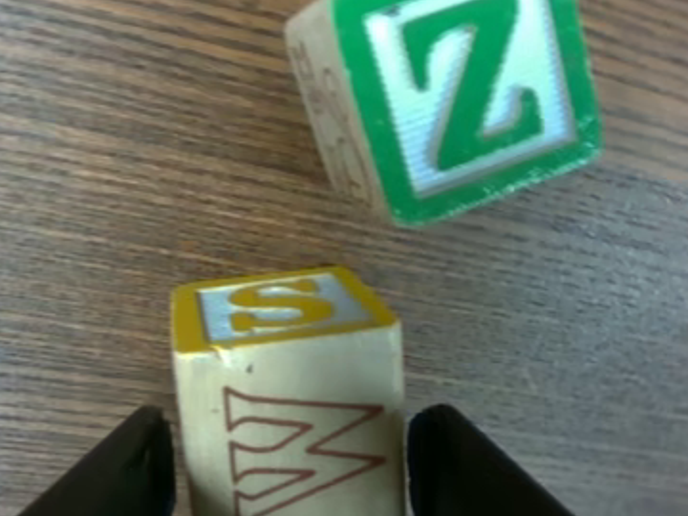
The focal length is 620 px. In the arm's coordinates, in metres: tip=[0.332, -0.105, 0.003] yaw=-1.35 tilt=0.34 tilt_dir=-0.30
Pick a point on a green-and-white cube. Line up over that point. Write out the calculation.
Green-and-white cube: pixel (438, 52)
Where the gripper would land: (294, 439)
Error right in the image ≈ 0.014 m
Error up in the image ≈ 0.056 m
Image right, in the arm's axes = (cos(yaw), sin(yaw)) = (cos(-1.35), sin(-1.35)) = (0.219, -0.976)
Image up, in the arm's axes = (-sin(yaw), cos(yaw)) = (0.976, 0.219)
Move = error right × image right + error up × image up = 0.014 × (0.219, -0.976) + 0.056 × (0.976, 0.219) = (0.058, -0.001) m
Target = tip + move = (0.332, -0.105) + (0.058, -0.001) = (0.390, -0.106) m
Distance to move = √(0.058² + (-0.001)²) = 0.058 m
Lined up before moving (within 0.02 m)? 0.058 ≥ 0.02, so no
